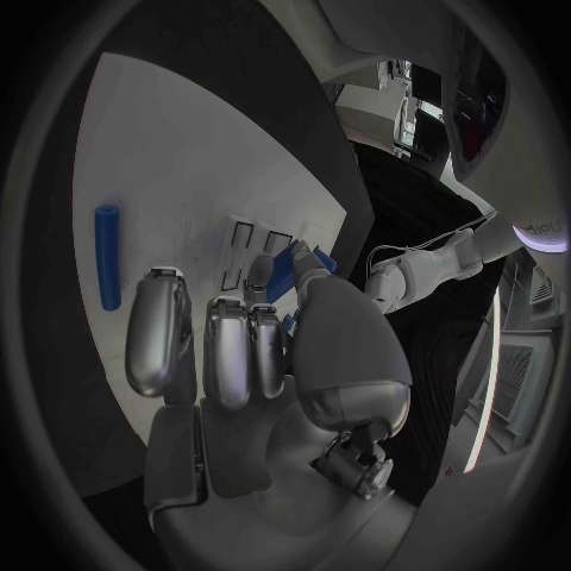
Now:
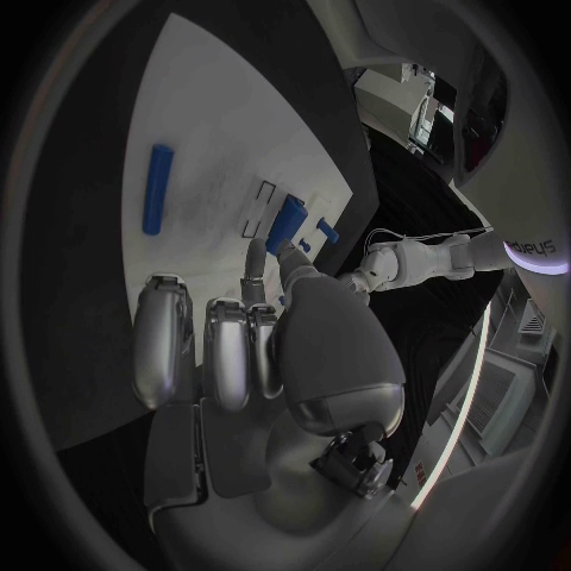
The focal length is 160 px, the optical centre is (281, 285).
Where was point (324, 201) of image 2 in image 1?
[316, 228]
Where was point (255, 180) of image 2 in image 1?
[228, 223]
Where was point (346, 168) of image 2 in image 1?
[336, 187]
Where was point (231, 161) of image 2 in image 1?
[194, 207]
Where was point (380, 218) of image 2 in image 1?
[376, 230]
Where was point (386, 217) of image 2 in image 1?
[381, 227]
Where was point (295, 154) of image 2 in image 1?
[274, 183]
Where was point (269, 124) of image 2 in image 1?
[235, 154]
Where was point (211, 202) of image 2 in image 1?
[178, 259]
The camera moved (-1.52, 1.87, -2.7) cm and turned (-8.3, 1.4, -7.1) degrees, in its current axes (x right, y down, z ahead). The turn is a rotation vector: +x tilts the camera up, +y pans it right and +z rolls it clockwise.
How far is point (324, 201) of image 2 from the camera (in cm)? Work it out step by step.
In image 1: (316, 228)
Lens distortion: too large to triangulate
Depth by eye ≈ 26.1 cm
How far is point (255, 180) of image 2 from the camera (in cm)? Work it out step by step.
In image 1: (228, 223)
Lens distortion: too large to triangulate
Depth by eye ≈ 14.7 cm
